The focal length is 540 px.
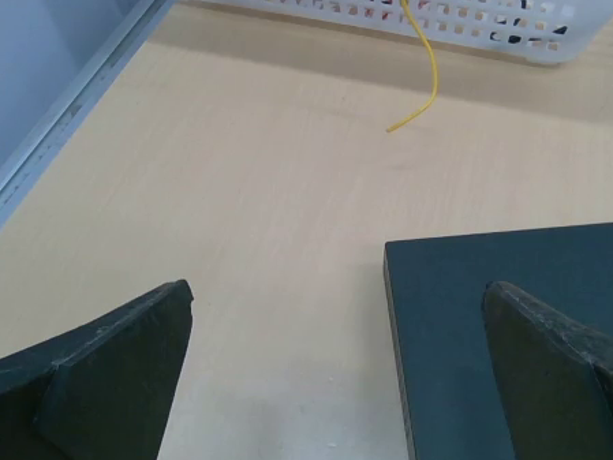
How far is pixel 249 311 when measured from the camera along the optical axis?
0.237m

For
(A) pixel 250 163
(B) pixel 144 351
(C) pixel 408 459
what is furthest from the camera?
(A) pixel 250 163

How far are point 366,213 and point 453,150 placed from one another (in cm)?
6.1

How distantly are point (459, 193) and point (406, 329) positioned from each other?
0.297 feet

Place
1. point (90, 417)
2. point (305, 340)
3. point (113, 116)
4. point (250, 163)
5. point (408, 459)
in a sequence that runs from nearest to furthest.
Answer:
point (90, 417)
point (408, 459)
point (305, 340)
point (250, 163)
point (113, 116)

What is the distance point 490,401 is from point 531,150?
5.71 inches

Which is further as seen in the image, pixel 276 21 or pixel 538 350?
pixel 276 21

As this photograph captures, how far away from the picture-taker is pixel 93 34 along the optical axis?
1.240 feet

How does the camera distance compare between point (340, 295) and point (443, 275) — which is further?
point (340, 295)

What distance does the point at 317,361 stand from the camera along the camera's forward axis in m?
0.222

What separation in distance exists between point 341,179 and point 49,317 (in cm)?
14.8

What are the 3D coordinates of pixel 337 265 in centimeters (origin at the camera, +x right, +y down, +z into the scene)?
(1.5, 1.6, 24.5)

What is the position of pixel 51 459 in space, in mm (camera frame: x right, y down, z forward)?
(-40, 36, 87)

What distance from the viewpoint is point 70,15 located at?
0.357 m

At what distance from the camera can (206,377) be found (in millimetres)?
223

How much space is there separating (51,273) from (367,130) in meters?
0.170

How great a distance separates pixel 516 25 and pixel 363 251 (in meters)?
0.153

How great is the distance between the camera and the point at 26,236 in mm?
269

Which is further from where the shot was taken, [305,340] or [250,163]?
[250,163]

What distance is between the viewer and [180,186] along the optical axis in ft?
0.911

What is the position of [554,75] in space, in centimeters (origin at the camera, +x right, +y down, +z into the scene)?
(14.4, -9.0, 29.8)

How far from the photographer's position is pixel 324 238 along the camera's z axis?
0.253m

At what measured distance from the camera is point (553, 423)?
0.311ft
